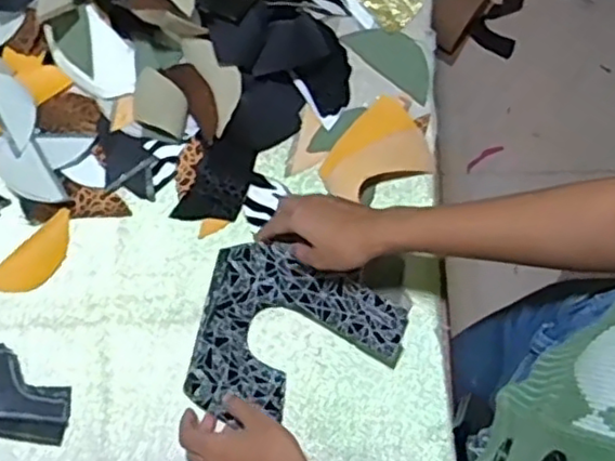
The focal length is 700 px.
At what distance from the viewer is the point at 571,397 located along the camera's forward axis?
0.329 metres

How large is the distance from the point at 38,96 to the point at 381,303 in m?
0.409

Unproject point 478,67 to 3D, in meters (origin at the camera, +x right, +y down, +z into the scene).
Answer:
(0.383, -0.366, 1.564)

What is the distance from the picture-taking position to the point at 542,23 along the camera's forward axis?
62.21 inches

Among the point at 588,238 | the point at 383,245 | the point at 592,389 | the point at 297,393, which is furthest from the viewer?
the point at 297,393

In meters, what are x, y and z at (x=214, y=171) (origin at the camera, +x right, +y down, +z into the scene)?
(-0.093, -0.060, 0.719)

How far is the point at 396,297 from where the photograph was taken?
0.693 meters

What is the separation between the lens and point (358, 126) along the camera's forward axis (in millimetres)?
730

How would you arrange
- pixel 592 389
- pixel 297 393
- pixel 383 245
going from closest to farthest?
pixel 592 389 → pixel 383 245 → pixel 297 393

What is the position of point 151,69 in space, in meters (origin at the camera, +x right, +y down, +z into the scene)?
(-0.157, -0.162, 0.721)

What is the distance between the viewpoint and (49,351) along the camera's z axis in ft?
2.262

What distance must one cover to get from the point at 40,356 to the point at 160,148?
23.4 cm

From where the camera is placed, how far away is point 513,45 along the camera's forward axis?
61.81 inches

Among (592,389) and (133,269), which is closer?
(592,389)

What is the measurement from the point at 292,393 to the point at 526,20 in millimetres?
1217

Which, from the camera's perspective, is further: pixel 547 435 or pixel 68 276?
pixel 68 276

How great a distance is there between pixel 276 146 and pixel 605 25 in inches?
45.26

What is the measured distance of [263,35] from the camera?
2.335 feet

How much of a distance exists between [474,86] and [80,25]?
3.376 ft

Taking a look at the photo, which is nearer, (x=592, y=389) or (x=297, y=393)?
(x=592, y=389)

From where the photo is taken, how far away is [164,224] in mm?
720

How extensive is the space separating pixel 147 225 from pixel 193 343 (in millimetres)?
130

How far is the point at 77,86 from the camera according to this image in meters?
0.746
